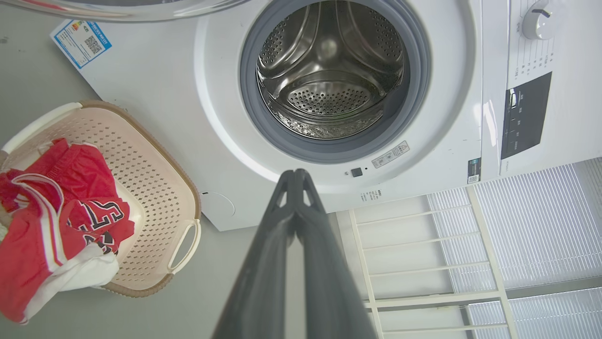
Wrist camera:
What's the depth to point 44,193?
12.6 in
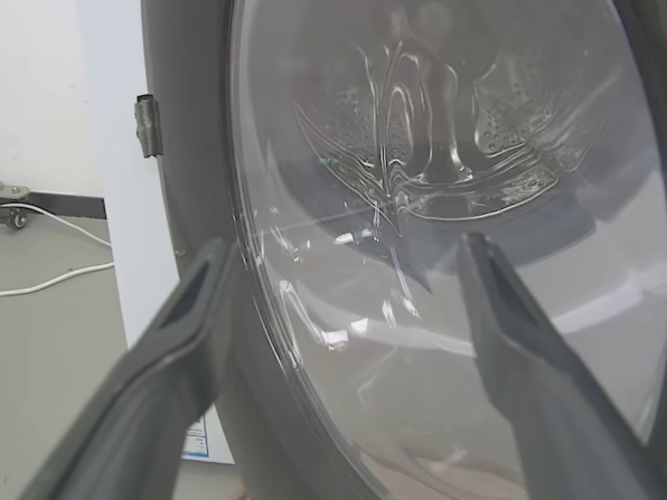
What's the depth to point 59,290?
39.4 in
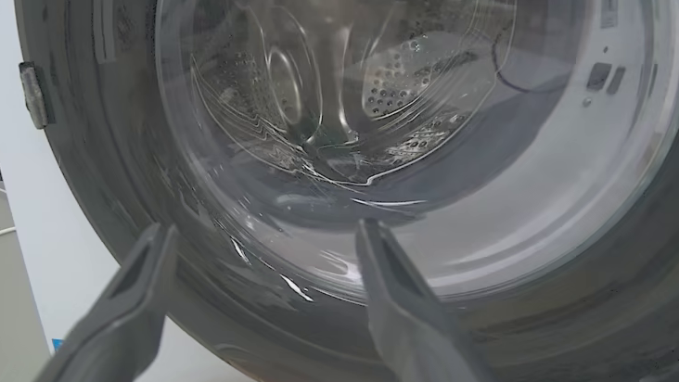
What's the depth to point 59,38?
11.4 in
